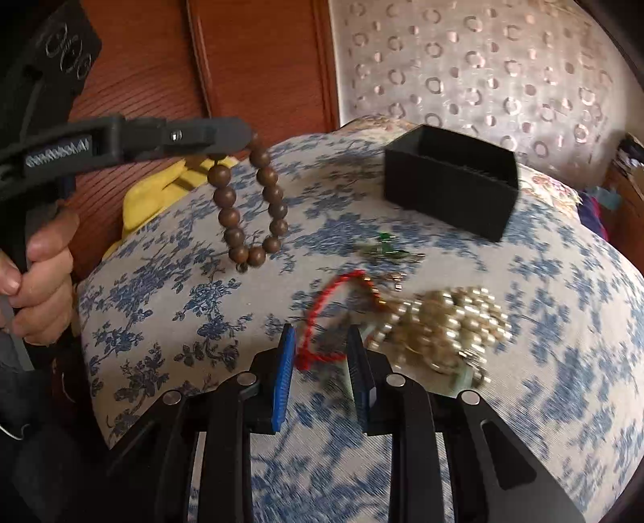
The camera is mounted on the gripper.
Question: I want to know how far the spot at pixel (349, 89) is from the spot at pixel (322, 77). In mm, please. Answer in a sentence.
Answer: The vector from the spot at pixel (349, 89) to the spot at pixel (322, 77) has a length of 1065 millimeters.

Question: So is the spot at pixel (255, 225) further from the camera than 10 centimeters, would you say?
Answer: Yep.

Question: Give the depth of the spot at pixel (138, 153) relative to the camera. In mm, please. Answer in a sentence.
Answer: The spot at pixel (138, 153) appears at a camera distance of 71 millimeters.

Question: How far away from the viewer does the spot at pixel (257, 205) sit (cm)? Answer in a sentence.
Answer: The camera sees the spot at pixel (257, 205) at a depth of 26.1 centimeters.

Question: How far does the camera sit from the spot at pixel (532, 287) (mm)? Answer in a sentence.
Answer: Along the camera's viewing axis, the spot at pixel (532, 287) is 148 millimeters out.

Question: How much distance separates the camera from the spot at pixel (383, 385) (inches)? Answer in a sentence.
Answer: The spot at pixel (383, 385) lies at roughly 3.0 inches from the camera.

